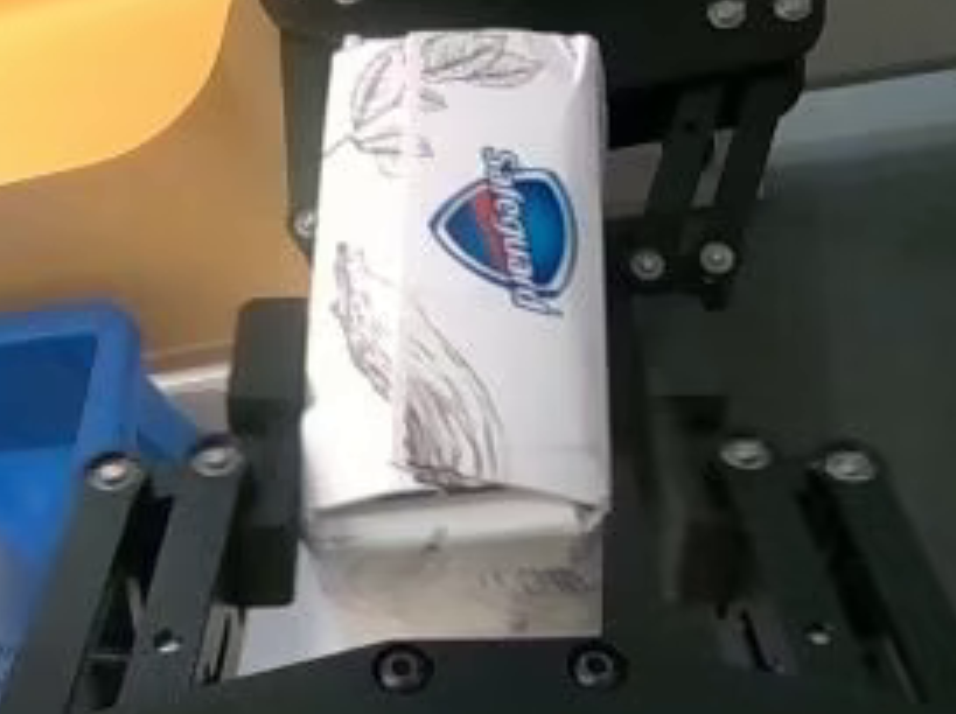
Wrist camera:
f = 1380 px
The span of the pack located at column 463, row 278 from edge to edge is 3cm.
The range from the camera to the pack located at column 463, row 278 is 15cm.
The real-world length of the pack located at column 463, row 278 comes to approximately 7cm.
